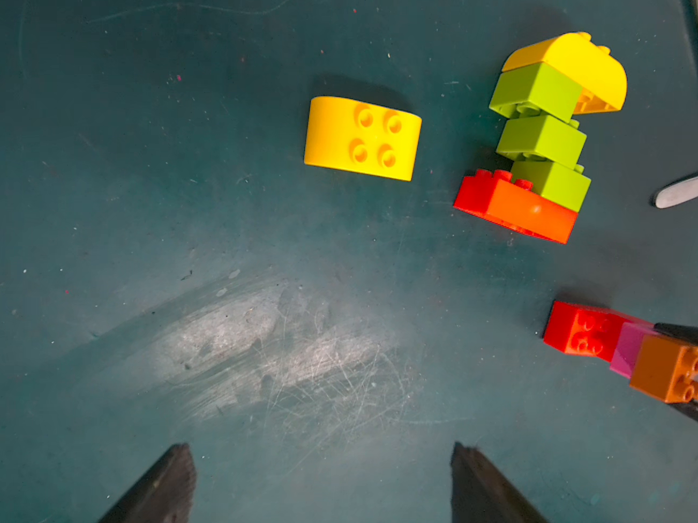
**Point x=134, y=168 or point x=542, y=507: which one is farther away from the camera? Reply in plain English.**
Looks like point x=542, y=507.

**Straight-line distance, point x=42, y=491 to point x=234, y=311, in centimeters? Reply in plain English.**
Roughly 14 cm.

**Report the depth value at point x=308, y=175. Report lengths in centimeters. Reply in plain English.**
The camera is 20 cm from point x=308, y=175.

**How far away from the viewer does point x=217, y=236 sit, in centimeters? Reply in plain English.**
I'd say 19 cm.

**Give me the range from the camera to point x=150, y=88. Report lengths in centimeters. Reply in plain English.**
Close to 16 cm.

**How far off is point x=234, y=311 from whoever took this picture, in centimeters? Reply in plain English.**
20 cm or so.

